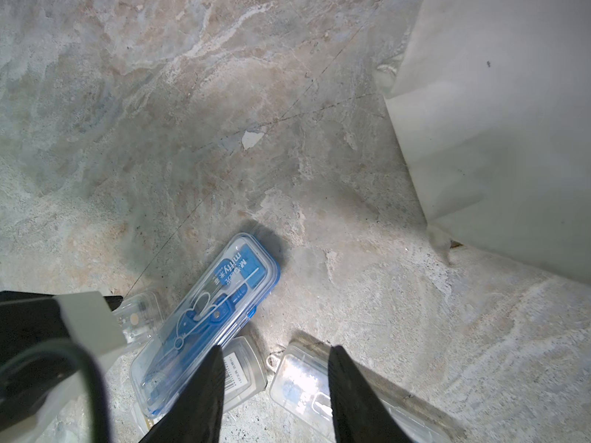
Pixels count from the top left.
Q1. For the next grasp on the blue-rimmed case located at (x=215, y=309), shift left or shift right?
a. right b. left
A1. b. left

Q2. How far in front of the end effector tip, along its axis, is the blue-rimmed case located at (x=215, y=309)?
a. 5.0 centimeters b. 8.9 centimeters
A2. b. 8.9 centimeters

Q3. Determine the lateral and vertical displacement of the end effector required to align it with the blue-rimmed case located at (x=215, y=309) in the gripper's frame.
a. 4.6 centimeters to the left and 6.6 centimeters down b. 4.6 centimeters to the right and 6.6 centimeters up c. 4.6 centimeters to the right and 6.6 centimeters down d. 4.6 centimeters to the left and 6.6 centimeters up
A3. a. 4.6 centimeters to the left and 6.6 centimeters down

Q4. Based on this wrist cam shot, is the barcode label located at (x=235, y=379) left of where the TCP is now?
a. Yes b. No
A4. a. Yes

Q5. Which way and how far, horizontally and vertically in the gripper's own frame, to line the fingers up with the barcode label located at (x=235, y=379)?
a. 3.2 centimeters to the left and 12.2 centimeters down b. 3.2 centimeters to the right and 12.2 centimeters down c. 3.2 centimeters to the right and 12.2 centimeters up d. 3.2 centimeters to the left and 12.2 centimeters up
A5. a. 3.2 centimeters to the left and 12.2 centimeters down

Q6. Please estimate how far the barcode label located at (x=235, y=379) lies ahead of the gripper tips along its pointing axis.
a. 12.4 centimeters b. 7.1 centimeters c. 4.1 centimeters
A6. b. 7.1 centimeters

